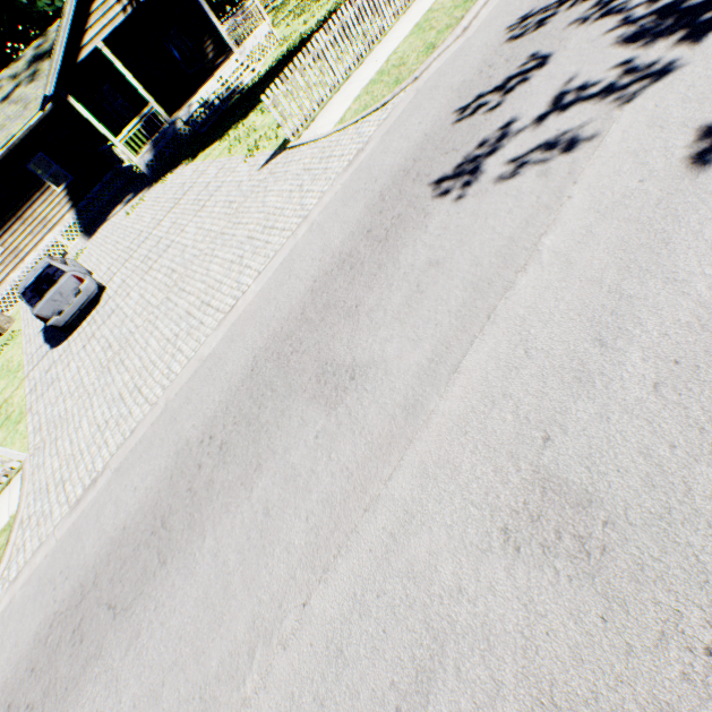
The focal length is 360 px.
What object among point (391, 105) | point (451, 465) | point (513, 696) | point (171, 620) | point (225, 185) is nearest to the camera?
point (513, 696)

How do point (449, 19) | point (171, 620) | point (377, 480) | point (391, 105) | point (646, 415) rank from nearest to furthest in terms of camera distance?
point (646, 415) → point (377, 480) → point (171, 620) → point (391, 105) → point (449, 19)

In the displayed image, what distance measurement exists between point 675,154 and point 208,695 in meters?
7.01

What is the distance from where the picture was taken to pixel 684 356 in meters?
2.80

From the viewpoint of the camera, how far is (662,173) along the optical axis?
369cm

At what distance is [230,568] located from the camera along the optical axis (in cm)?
395

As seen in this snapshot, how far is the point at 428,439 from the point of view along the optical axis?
11.6 feet

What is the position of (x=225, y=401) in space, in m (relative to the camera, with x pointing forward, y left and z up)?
(5.53, 1.98, -0.69)

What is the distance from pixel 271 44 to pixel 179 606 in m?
25.3

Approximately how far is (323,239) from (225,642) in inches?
226

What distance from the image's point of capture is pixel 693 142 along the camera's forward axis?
3.69m

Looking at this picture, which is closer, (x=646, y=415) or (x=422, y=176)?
(x=646, y=415)

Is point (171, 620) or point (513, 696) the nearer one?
point (513, 696)

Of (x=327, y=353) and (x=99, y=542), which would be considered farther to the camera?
(x=99, y=542)

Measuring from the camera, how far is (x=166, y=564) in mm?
4455

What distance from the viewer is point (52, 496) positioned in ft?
22.2

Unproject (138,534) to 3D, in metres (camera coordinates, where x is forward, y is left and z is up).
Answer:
(5.00, 2.99, -2.46)

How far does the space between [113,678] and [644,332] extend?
6.39 meters

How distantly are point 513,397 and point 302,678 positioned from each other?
9.83 feet

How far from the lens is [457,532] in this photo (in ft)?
9.82

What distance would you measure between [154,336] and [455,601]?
7787 mm

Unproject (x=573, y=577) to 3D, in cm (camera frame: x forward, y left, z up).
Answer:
(249, -149, -152)

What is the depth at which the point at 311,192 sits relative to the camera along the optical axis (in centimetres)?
767
